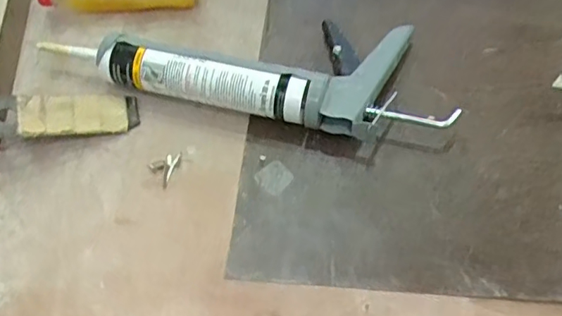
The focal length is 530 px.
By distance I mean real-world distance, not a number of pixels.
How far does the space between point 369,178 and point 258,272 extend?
0.441 ft

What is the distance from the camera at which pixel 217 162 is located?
51.0 centimetres

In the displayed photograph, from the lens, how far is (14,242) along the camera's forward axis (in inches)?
18.59

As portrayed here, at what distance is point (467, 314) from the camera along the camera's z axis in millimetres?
418

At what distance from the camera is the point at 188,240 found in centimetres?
46.5

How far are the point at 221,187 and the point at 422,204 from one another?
0.182 metres

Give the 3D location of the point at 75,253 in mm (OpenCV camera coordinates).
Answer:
(-180, 83, 463)

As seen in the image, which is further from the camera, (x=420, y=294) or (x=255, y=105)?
(x=255, y=105)

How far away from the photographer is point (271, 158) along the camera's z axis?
50.4cm

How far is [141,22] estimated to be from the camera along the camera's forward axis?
0.621 m

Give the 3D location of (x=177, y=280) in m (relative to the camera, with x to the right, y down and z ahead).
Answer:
(-0.086, 0.102, 0.444)

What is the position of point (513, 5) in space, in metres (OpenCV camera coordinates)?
(0.248, -0.162, 0.564)

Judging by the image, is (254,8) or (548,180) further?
(254,8)

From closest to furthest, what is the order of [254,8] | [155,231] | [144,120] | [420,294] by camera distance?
[420,294], [155,231], [144,120], [254,8]

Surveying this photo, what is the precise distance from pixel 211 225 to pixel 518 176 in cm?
28.0

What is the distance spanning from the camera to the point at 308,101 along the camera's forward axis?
486 millimetres

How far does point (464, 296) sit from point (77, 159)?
1.242 ft

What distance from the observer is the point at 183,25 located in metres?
0.611

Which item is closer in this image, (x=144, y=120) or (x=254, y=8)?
(x=144, y=120)

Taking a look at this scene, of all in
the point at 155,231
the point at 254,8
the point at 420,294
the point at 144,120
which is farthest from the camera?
the point at 254,8

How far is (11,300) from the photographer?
0.444 meters

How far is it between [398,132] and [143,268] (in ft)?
0.856

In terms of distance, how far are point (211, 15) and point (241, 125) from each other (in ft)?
0.547
